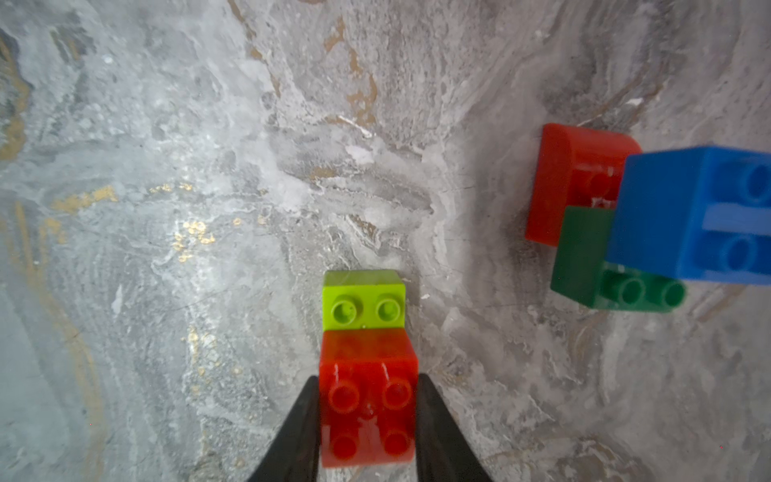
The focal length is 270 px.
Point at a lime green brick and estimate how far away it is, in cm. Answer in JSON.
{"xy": [362, 300], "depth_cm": 9.9}
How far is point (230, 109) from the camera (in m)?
0.105
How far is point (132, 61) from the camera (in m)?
0.099
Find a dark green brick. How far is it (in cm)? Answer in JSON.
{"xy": [585, 258], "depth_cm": 9.4}
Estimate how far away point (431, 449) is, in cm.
7.0
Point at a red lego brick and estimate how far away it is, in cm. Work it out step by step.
Location: (366, 400)
Opposite edges: (320, 398), (414, 396)
Apparent size = √((414 − 320)² + (398 − 396)²) = 94 px
Real size ≈ 2.9 cm
Distance from the camera = focal length × real size / apparent size = 270 × 2.9 / 94 = 8.3 cm
